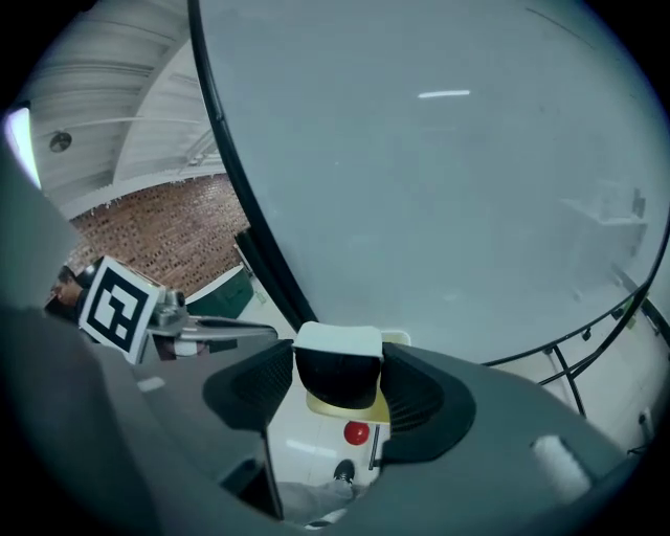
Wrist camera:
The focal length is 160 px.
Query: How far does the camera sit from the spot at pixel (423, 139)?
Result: roughly 3.1 inches
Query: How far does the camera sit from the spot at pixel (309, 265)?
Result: roughly 6.2 inches
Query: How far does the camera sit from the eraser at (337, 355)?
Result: roughly 3.0 inches
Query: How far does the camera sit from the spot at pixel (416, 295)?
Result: roughly 5.8 inches
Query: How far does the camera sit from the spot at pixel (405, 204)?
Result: roughly 4.2 inches
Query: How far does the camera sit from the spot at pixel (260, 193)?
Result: roughly 4.9 inches
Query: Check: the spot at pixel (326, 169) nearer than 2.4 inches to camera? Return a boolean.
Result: false
